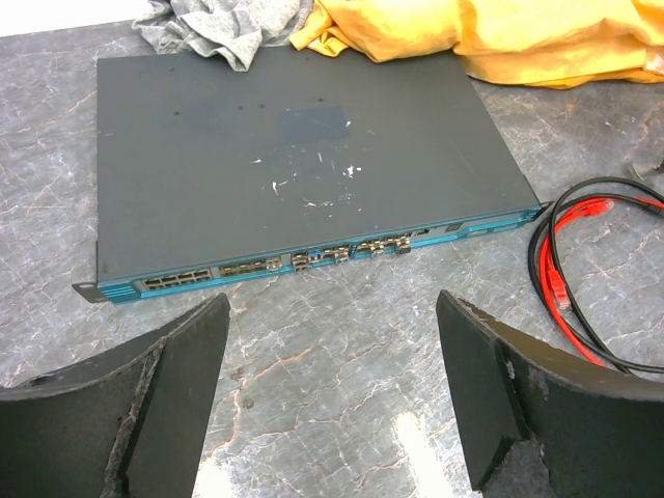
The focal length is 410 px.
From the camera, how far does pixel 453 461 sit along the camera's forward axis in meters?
0.347

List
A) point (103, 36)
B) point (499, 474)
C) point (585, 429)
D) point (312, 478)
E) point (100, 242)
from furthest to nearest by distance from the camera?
point (103, 36) → point (100, 242) → point (312, 478) → point (499, 474) → point (585, 429)

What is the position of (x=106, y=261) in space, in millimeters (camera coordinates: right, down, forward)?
(-199, 10, 347)

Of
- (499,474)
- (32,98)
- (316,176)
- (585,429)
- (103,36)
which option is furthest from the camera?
(103,36)

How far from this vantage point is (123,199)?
37.8 cm

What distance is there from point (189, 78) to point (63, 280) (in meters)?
0.255

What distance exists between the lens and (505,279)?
0.437 m

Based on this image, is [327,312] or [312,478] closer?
[312,478]

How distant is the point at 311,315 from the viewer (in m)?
0.392

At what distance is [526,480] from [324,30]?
0.523m

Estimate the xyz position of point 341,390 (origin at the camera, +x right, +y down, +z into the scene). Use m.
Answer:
(0.004, 0.125, 0.363)

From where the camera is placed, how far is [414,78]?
505 millimetres

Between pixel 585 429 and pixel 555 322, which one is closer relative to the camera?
pixel 585 429

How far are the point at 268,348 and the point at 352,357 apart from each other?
7.8 centimetres

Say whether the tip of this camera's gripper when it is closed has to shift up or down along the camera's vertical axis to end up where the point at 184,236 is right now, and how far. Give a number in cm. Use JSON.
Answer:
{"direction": "up", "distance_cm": 3.2}

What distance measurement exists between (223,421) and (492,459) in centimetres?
29.4

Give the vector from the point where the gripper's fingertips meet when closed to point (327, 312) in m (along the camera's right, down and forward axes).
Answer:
(-0.008, 0.042, 0.247)

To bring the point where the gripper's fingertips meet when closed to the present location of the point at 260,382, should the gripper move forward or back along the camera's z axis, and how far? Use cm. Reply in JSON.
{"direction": "forward", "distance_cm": 20.9}

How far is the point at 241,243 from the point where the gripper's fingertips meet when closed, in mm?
240

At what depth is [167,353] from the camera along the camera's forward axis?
9.4cm

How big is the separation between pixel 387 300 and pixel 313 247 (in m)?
0.094

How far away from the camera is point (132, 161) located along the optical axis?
39.9 cm

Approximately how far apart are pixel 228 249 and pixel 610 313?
403mm

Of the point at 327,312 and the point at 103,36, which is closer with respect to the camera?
the point at 327,312

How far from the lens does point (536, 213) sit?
1.486 ft

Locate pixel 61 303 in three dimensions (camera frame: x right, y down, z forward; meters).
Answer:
(-0.254, 0.048, 0.369)

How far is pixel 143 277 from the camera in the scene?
0.346m
